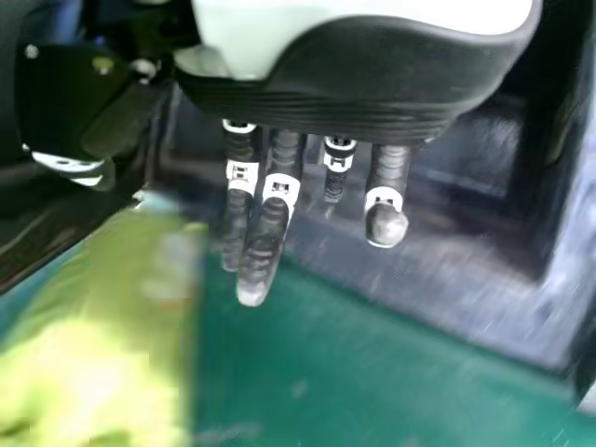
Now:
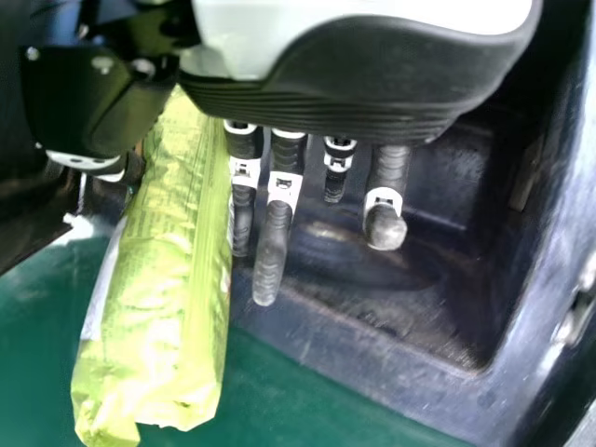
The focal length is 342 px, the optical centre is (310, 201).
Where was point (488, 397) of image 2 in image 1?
[543, 311]
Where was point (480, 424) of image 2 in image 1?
[538, 340]
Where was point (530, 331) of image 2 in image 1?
[574, 244]
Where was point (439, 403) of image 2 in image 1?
[499, 322]
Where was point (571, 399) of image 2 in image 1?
out of view
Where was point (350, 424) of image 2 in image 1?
[420, 349]
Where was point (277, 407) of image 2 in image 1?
[353, 336]
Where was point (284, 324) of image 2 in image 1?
[354, 263]
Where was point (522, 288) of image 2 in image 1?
[563, 204]
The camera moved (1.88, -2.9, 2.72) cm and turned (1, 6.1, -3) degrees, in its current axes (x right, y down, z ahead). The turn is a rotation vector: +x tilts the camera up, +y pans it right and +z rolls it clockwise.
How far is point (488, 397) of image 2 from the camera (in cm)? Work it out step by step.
Same point in image 1: (543, 311)
Lens distortion: too large to triangulate
Estimated depth ~ 14.1 cm
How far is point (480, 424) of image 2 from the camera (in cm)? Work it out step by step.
Same point in image 1: (538, 340)
Lens distortion: too large to triangulate
Estimated depth ~ 14.2 cm
